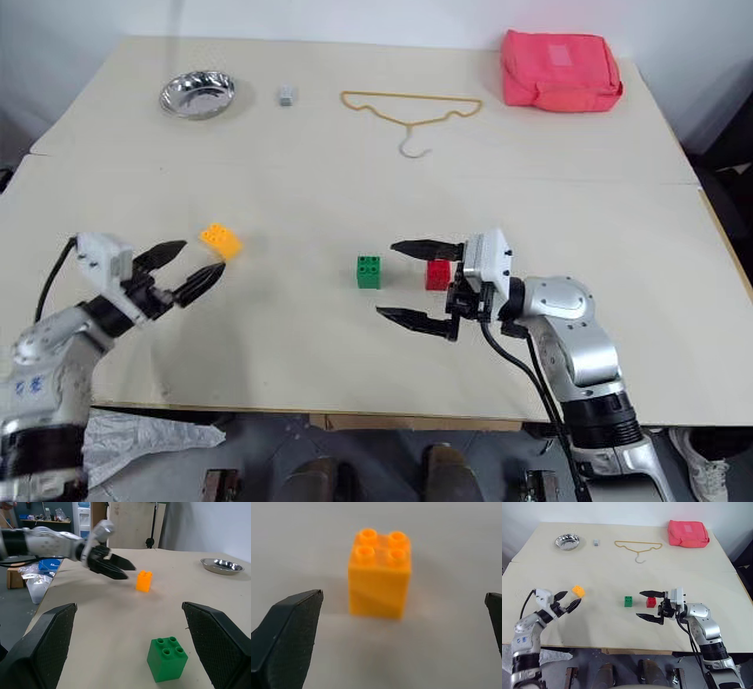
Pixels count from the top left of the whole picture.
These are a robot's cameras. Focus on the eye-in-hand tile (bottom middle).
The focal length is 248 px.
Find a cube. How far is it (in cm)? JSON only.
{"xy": [379, 574], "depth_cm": 13.3}
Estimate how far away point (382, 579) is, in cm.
13.5
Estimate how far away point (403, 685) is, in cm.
12.2
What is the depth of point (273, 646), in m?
0.06
